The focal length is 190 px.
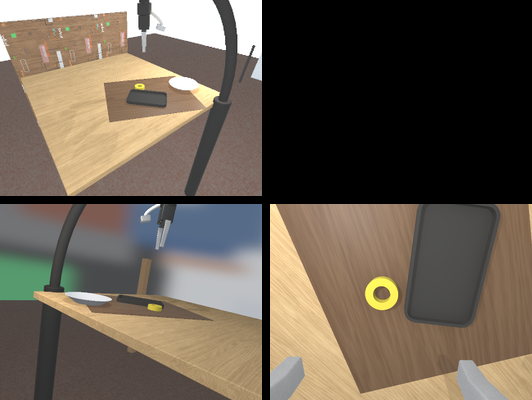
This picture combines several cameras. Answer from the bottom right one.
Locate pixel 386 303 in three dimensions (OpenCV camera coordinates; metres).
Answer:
(-0.028, 0.003, 0.357)

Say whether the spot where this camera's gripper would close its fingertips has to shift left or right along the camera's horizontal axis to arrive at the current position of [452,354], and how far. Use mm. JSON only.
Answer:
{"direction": "right", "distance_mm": 124}

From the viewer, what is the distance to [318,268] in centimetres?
35.7

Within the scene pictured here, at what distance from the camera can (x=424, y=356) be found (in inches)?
16.26

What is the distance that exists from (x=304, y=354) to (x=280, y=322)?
84 mm

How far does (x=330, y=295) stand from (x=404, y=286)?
0.147 metres

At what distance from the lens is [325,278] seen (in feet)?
1.190

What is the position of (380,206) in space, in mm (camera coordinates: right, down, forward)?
(-35, -162, 324)

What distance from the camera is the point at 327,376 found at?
17.03 inches

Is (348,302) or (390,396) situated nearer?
(348,302)

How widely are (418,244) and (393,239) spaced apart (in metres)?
0.046

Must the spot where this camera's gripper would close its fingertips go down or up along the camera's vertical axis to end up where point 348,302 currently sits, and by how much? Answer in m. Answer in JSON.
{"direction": "up", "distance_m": 0.040}

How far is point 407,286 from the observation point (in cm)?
34.7

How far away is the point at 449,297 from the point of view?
0.369 metres

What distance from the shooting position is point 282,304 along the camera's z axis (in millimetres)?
381

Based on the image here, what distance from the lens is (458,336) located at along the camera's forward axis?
0.397 meters

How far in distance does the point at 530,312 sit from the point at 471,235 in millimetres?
198

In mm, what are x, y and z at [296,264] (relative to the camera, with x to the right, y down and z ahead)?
(-196, -71, 356)

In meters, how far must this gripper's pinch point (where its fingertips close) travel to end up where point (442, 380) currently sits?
0.363

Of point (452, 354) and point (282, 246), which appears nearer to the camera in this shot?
point (282, 246)

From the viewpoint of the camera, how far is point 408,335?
0.398 m

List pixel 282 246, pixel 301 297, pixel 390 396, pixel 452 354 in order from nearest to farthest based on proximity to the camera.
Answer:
pixel 282 246
pixel 301 297
pixel 452 354
pixel 390 396

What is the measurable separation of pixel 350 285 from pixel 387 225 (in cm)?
13.1

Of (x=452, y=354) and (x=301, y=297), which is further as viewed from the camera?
(x=452, y=354)

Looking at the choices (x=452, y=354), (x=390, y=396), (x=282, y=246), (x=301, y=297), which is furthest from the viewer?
(x=390, y=396)

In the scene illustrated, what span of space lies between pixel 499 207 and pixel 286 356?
0.511 m

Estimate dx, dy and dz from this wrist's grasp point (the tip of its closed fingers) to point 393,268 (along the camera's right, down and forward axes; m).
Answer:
(-0.002, -0.102, 0.242)
